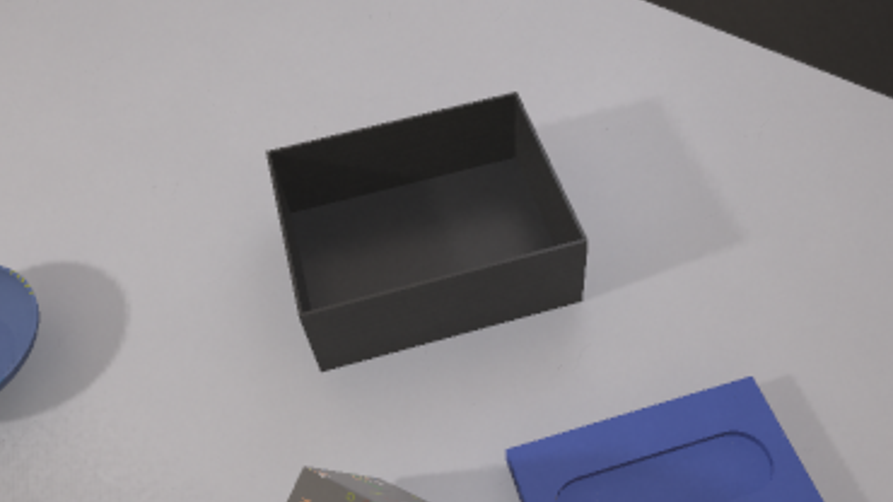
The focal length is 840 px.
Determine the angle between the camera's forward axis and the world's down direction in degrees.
38 deg.
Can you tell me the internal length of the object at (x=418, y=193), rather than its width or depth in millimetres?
122 mm.
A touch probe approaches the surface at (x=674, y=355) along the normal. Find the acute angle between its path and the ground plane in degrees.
90 deg.
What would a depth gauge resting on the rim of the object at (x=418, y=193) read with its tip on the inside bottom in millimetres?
44 mm.
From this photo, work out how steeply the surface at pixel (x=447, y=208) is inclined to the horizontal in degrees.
0 deg.
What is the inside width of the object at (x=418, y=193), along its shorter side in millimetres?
95 mm.
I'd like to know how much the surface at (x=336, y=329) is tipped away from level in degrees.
90 deg.
